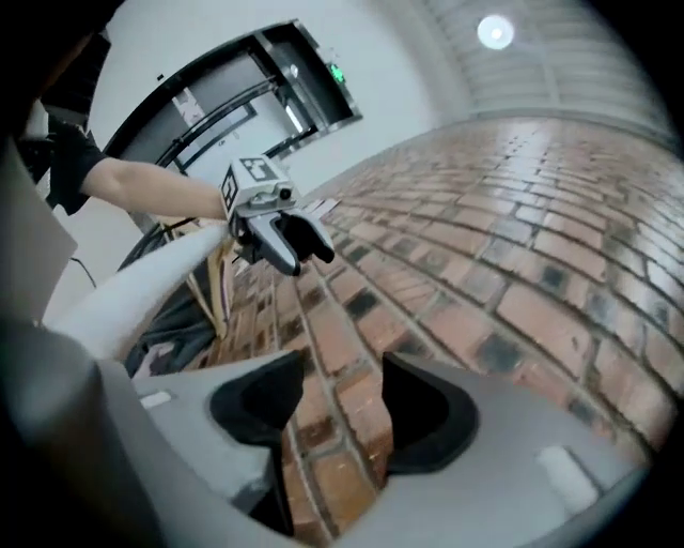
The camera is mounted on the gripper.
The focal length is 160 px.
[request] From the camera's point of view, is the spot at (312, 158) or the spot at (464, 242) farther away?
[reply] the spot at (312, 158)
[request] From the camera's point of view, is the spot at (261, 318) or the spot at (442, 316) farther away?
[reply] the spot at (261, 318)
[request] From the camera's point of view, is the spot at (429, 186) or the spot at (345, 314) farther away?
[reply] the spot at (429, 186)
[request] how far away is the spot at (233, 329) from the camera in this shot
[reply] 35.6 centimeters
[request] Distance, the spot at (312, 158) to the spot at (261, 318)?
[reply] 211.5 centimeters
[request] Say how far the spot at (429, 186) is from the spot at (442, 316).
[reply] 41.1 centimeters
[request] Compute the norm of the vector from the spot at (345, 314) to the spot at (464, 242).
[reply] 21.1 centimeters
